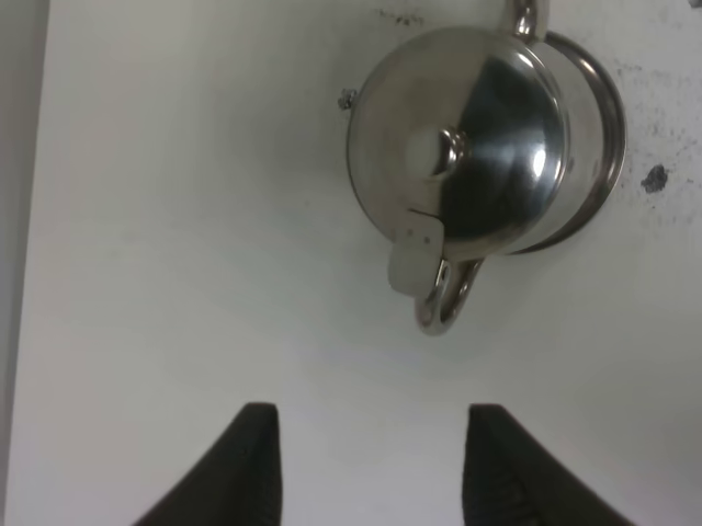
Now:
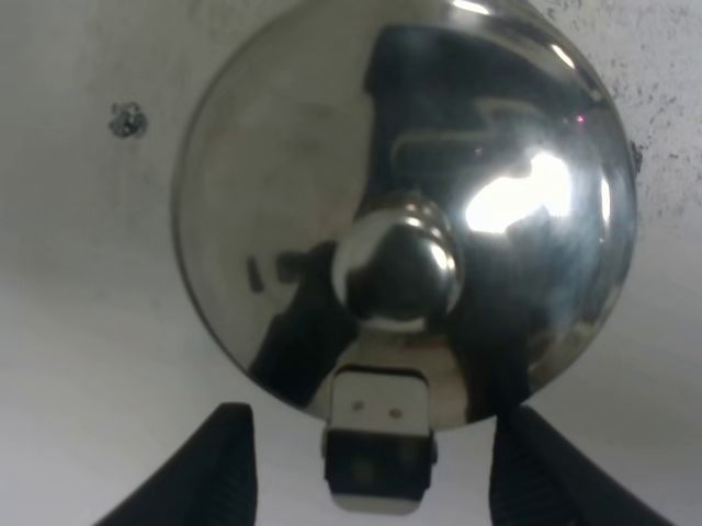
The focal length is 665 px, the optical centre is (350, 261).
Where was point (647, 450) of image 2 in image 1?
[642, 391]
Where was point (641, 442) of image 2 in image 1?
[638, 383]
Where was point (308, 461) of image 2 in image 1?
[399, 338]
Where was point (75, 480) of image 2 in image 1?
[252, 313]
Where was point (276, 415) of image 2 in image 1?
[385, 299]
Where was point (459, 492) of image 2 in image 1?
[496, 388]
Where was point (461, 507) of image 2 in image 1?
[495, 400]
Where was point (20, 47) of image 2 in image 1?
[295, 27]
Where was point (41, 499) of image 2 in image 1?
[228, 320]
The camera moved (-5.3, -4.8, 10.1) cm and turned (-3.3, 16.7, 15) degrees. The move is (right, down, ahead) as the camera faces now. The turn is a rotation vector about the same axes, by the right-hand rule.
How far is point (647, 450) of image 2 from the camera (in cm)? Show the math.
Match in image 1: (642, 391)
Lens distortion: small
With the camera's turn undone = (642, 391) rotated by (3.3, -16.7, -15) degrees = (449, 294)
Disparity in x = 449 - 647 = -198 px
Pixels from centre = 449 - 350 = 99 px
Depth = (focal length · move right - pixels from centre · move ahead) / disparity = (665 · (-5.3) - 99 · 10.1) / (-198) = (-3524.5 - 999.9) / (-198) = -4524.4 / (-198) = 22.9 cm
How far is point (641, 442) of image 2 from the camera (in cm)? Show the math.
Match in image 1: (638, 383)
Lens distortion: small
With the camera's turn undone = (638, 383) rotated by (3.3, -16.7, -15) degrees = (444, 288)
Disparity in x = 444 - 641 = -197 px
Pixels from centre = 444 - 350 = 94 px
Depth = (focal length · move right - pixels from centre · move ahead) / disparity = (665 · (-5.3) - 94 · 10.1) / (-197) = (-3524.5 - 949.4) / (-197) = -4473.9 / (-197) = 22.7 cm
